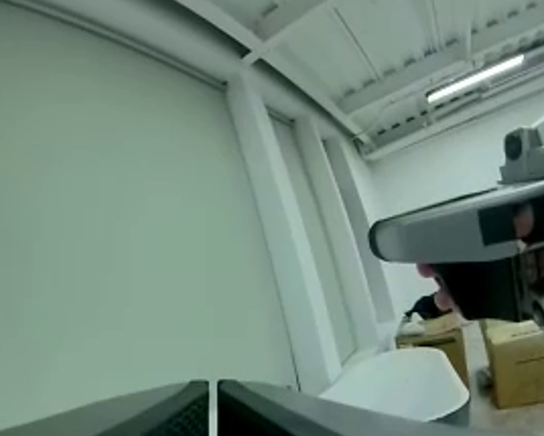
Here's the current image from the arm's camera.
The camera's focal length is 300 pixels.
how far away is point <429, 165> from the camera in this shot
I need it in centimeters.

Close to 419.9 centimeters.

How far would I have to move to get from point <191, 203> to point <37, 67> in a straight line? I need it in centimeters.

Roughly 83.8 centimeters in a straight line.

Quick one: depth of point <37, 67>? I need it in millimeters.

Around 842 millimeters.

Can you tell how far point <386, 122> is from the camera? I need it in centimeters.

That's 420.2 centimeters.

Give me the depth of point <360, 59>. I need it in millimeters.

Maybe 2663 millimeters.

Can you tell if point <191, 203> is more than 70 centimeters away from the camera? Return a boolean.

true

